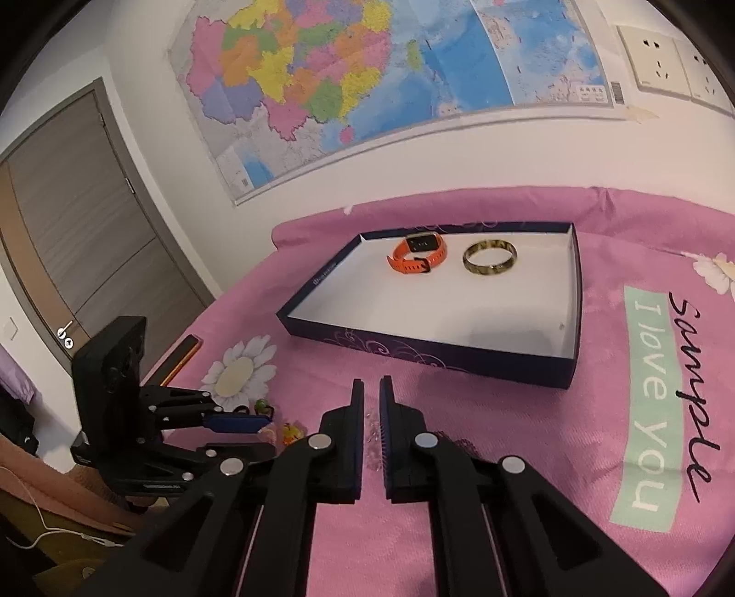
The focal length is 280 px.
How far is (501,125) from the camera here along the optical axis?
27.2 cm

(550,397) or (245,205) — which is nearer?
(550,397)

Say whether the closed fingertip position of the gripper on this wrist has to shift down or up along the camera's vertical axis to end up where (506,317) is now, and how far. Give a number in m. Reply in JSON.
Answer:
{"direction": "up", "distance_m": 0.037}

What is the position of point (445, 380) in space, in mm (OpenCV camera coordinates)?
(57, 46, 200)

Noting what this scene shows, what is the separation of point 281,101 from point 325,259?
34.0cm

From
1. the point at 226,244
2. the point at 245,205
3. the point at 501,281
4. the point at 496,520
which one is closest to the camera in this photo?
the point at 496,520

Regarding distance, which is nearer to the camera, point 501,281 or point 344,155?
point 501,281

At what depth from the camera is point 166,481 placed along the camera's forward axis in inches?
4.79

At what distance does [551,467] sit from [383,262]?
310 millimetres

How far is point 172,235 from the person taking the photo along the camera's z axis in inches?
46.08

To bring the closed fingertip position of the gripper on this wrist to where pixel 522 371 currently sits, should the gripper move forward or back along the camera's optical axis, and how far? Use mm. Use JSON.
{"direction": "forward", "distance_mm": 32}

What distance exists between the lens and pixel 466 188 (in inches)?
14.42

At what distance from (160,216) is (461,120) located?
4.824ft

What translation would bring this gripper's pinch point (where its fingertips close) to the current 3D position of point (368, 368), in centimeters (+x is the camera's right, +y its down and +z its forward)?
(-0.2, 0.7, 11.2)

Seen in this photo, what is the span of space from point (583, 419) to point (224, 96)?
2.725 ft

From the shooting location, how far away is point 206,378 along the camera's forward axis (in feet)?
1.095

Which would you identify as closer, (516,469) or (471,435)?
(516,469)

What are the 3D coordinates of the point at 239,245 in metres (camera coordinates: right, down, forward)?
(-0.471, -0.264, 0.925)

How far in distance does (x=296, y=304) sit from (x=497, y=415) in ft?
0.843

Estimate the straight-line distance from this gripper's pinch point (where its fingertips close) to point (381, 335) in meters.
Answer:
0.094

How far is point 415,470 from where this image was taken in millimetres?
71

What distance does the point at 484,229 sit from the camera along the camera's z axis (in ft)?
0.978

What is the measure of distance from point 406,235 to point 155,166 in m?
1.361

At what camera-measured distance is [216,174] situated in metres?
0.696

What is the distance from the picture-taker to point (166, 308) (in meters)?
1.204

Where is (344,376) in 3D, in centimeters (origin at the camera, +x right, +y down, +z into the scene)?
(-2.1, 5.2, 24.5)

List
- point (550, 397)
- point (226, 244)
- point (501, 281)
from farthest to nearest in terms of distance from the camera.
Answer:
point (226, 244), point (501, 281), point (550, 397)
